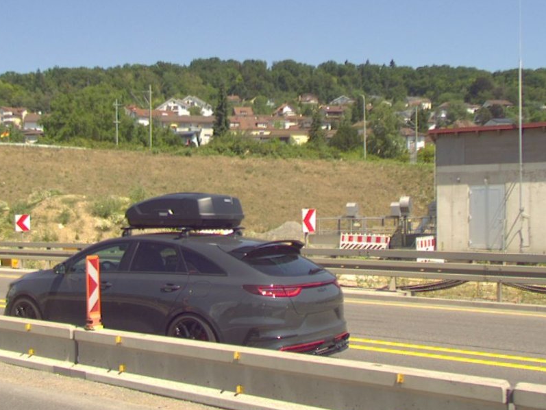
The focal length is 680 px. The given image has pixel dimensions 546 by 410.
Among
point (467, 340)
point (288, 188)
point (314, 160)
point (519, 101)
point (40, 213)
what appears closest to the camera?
point (467, 340)

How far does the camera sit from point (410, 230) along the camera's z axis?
29.9 meters

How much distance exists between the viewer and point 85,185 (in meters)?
58.5

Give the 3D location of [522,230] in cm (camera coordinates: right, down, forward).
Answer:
(854, 86, 2525)

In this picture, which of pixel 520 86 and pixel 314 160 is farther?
pixel 314 160

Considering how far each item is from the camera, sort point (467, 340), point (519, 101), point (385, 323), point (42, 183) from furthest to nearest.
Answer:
point (42, 183), point (519, 101), point (467, 340), point (385, 323)

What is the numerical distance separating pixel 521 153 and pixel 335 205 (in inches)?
1705

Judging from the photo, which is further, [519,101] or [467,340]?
[519,101]

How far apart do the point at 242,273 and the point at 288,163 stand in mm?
68034

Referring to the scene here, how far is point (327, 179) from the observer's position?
7262 cm

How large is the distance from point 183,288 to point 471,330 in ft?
16.0

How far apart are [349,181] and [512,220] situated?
48.0 m

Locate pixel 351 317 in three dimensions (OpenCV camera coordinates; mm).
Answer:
(679, 973, 6198)

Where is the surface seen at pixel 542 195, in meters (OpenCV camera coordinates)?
(9.11, -0.28, 25.00)

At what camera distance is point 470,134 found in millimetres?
25921

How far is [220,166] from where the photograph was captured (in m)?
69.9

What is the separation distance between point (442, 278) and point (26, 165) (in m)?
51.8

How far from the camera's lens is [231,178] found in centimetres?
6782

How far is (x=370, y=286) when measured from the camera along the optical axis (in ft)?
21.4

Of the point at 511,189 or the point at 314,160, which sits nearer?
the point at 511,189

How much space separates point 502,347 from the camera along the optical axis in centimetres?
841

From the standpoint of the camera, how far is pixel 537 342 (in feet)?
28.7

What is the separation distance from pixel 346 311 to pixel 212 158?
65.5 metres
